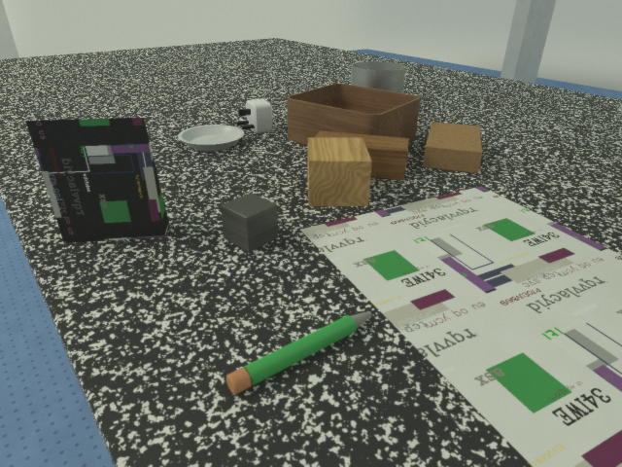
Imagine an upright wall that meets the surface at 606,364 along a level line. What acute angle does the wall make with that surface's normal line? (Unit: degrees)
0
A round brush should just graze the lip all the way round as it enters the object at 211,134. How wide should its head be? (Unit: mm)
74
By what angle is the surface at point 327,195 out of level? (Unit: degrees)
90
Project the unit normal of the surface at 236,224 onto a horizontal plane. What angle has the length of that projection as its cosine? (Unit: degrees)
0
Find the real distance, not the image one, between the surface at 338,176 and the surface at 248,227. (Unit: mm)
110
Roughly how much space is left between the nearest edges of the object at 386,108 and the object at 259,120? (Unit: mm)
29
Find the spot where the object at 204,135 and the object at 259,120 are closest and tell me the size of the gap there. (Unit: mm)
9
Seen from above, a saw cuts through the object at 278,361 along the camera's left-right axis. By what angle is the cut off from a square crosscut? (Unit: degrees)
54
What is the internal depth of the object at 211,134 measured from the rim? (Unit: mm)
10
